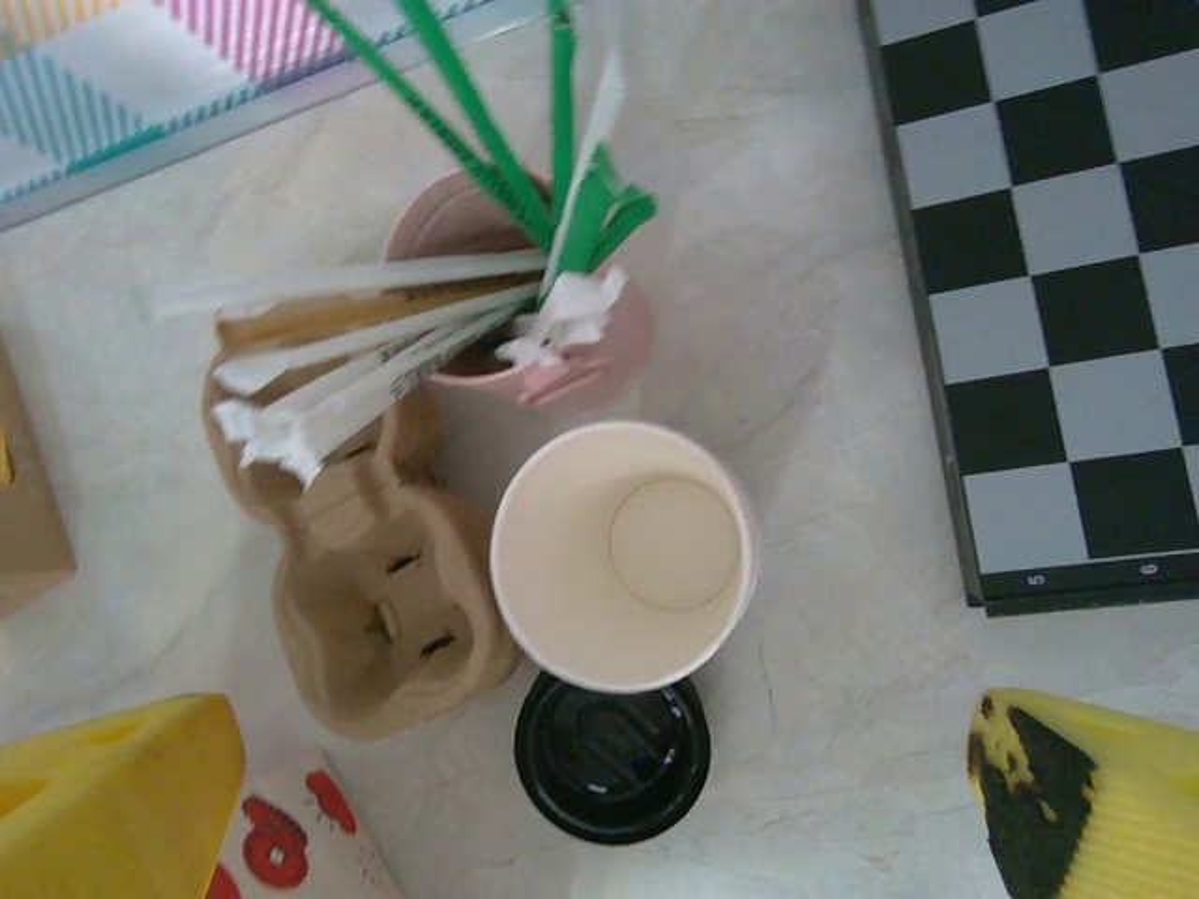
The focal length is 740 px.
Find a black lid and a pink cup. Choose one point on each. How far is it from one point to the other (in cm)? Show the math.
Black lid: at (613, 766), depth: about 35.4 cm
Pink cup: at (452, 216), depth: about 33.3 cm
Offset in the image plane: about 26.9 cm
Depth offset = 35.4 - 33.3 = 2.1 cm
Straight-line distance = sqrt(offset in the image plane^2 + depth offset^2) = sqrt(26.9^2 + 2.1^2) = 27.0 cm
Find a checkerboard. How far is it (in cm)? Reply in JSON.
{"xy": [1042, 117], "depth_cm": 31.1}
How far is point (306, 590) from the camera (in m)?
0.357
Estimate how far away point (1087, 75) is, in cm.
30.8
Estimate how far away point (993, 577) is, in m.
0.302
